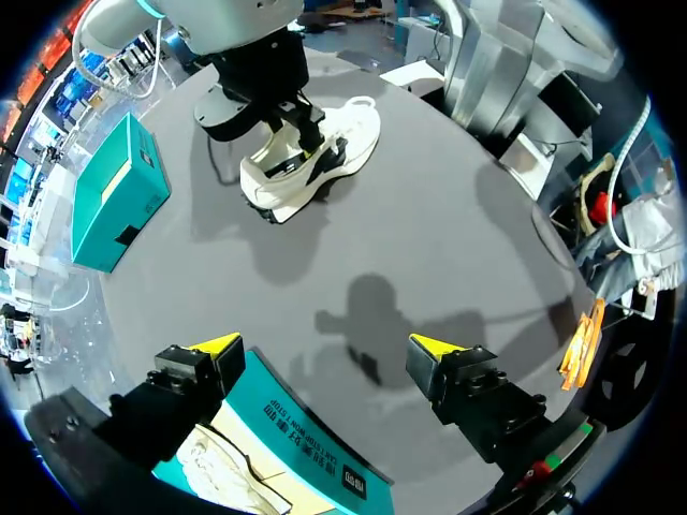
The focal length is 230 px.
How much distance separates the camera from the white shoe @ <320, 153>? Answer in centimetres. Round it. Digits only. 31
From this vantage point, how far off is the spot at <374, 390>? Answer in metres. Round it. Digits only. 0.30
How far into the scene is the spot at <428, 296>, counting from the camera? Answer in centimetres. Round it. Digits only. 33
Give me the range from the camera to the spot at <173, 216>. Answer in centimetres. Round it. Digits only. 40
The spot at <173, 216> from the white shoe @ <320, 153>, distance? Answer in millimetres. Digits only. 352
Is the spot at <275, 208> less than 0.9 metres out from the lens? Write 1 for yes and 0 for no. 1
